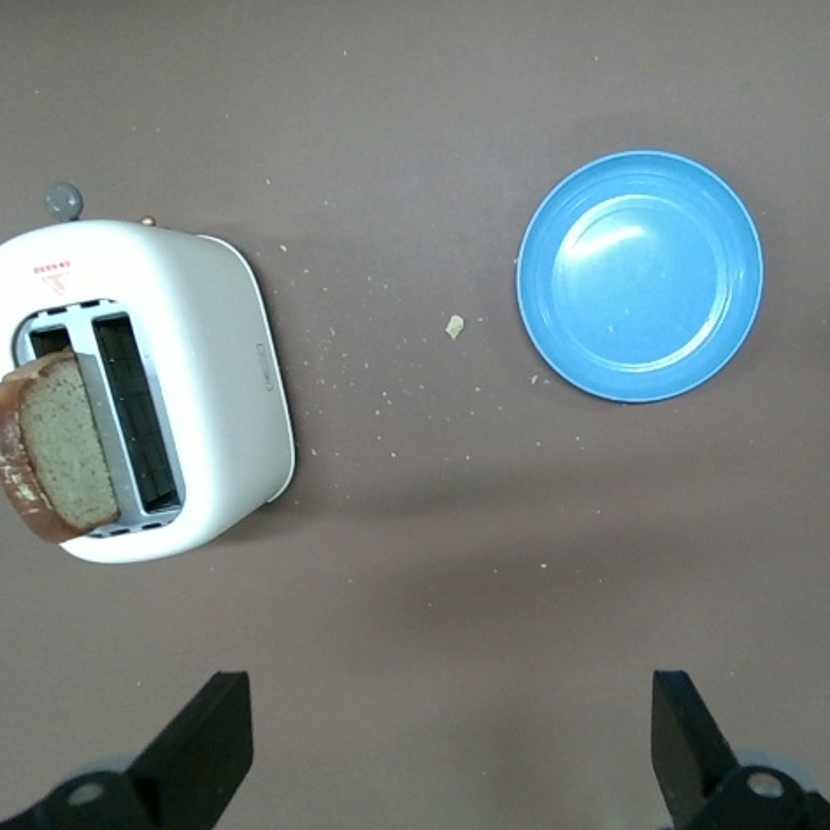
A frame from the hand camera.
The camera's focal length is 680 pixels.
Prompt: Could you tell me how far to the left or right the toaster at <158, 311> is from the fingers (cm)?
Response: left by 20.2

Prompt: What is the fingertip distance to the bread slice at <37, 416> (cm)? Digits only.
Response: 33.8

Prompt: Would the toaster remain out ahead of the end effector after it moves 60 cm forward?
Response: No.

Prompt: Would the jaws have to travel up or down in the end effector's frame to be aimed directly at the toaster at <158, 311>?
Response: up

